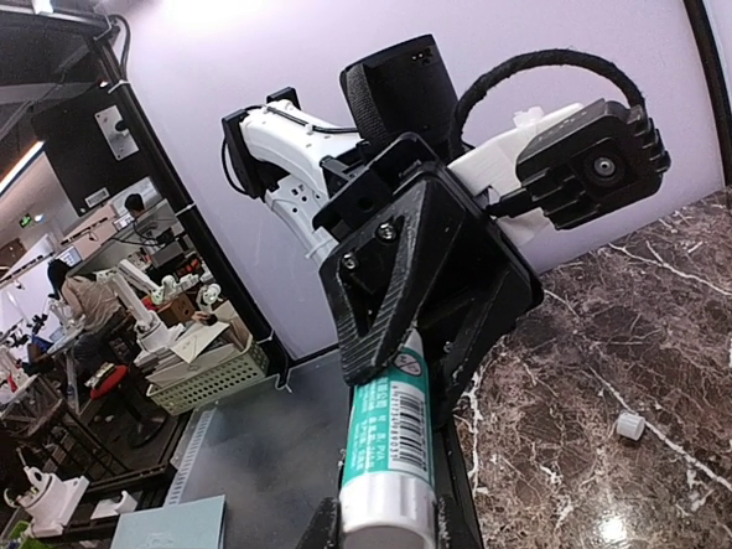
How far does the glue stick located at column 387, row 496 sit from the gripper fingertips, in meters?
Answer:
about 0.012 m
